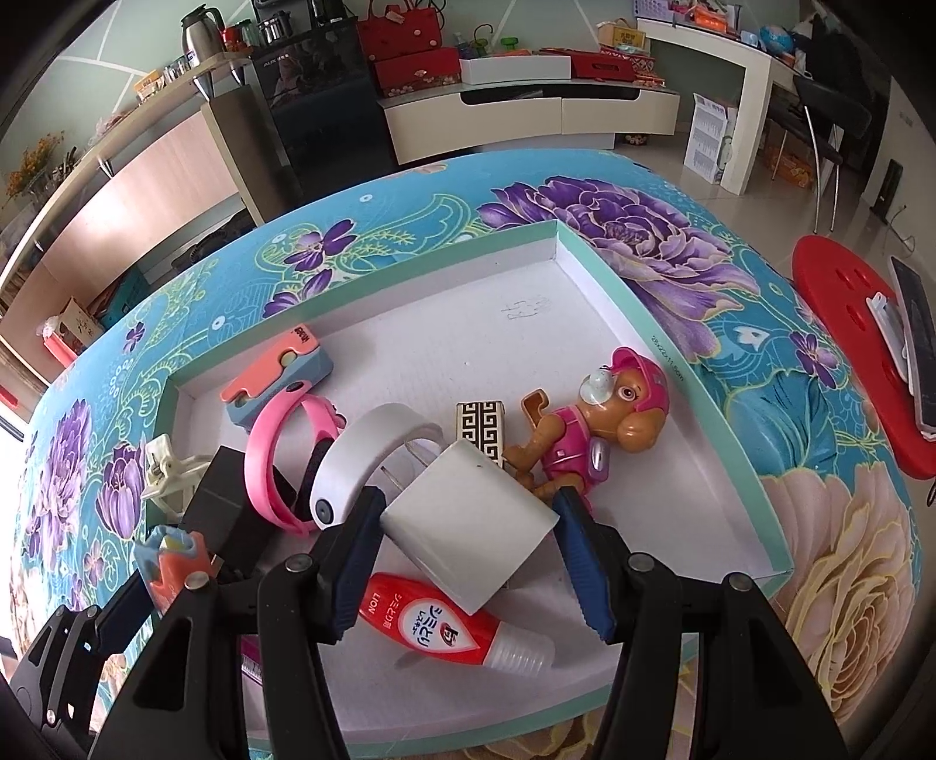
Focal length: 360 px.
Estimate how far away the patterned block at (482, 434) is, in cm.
15.3
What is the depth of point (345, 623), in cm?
6.9
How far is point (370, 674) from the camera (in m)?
0.117
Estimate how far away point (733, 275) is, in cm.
19.6
